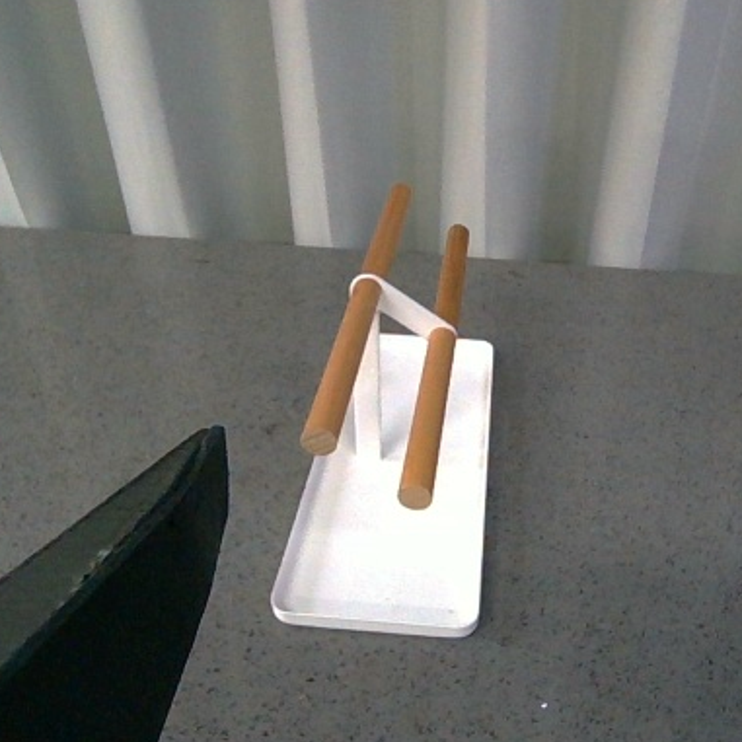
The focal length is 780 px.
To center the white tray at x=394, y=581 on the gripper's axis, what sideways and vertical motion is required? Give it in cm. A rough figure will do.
Left: 5 centimetres and down: 26 centimetres
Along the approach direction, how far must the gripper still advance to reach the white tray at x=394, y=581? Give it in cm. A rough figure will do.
About 20 centimetres
